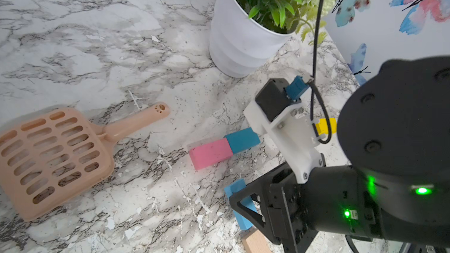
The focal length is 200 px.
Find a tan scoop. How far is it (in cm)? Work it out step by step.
Location: (54, 156)
Edges: (59, 107), (102, 179)
Apparent size = √((102 - 59)² + (179 - 107)²) = 84 px
Physical size ≈ 8.8 cm
Distance from the camera = focal length · physical size / apparent size = 200 · 8.8 / 84 = 21.0 cm
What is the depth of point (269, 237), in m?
0.190
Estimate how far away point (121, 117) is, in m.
0.268
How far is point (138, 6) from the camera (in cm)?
33.2
